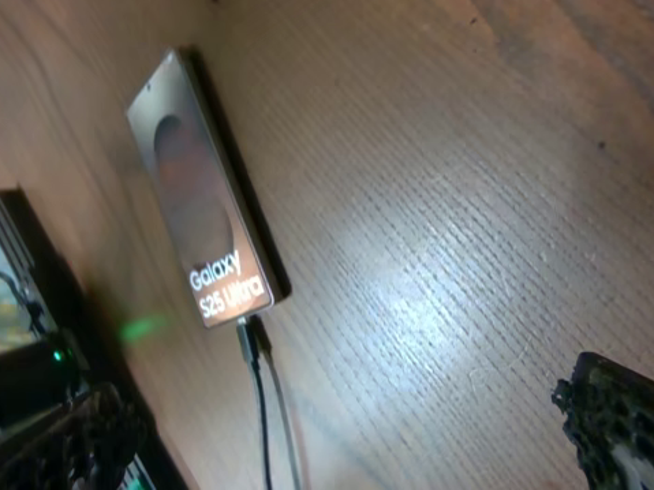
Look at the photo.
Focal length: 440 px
<question>How much farther forward along the approach axis is the phone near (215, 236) than the fingertips (centimeters)?</question>
<answer>17.1 cm</answer>
<question>Is the phone on the left or right of the gripper as seen in the photo?</question>
<answer>left</answer>
